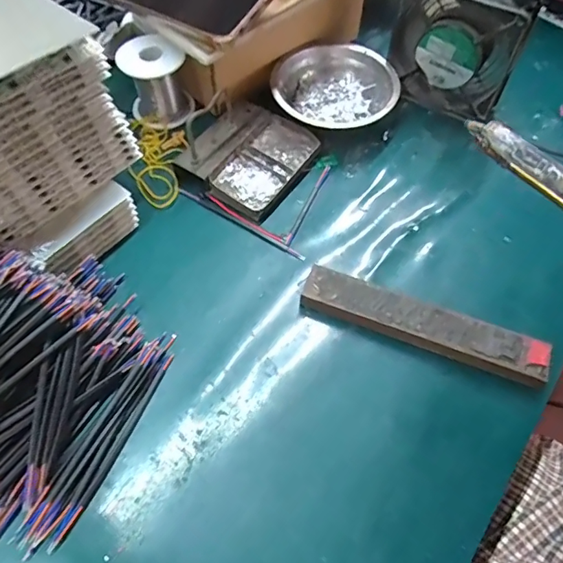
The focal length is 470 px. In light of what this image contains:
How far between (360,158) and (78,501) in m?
0.384

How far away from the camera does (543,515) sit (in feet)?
1.240

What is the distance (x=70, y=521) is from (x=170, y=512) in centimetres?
6.4

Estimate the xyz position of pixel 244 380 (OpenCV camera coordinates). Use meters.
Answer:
(-0.028, 0.075, 0.358)

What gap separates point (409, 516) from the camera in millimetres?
314

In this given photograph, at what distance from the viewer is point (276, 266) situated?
410 mm

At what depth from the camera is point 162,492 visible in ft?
1.040

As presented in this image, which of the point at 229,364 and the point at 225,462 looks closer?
the point at 225,462

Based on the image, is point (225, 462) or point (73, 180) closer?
point (225, 462)

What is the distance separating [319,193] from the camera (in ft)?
1.470

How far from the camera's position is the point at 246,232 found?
0.426 meters

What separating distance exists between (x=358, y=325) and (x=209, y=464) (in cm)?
15.3

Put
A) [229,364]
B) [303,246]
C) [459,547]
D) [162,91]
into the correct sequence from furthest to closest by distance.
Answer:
1. [162,91]
2. [303,246]
3. [229,364]
4. [459,547]

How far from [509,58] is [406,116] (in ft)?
0.363

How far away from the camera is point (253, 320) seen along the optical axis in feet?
1.255

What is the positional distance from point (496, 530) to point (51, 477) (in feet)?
1.129

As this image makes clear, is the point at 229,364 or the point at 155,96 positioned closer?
the point at 229,364

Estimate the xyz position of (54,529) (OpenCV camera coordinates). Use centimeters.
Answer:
(-14.7, 16.0, 30.2)

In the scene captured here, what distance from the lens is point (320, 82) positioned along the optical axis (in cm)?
51.2

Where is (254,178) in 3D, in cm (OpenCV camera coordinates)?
(-2.6, -9.8, 44.6)

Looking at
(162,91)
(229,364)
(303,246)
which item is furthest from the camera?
(162,91)

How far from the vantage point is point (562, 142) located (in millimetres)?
500

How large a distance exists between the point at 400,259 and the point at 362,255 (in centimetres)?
3.4
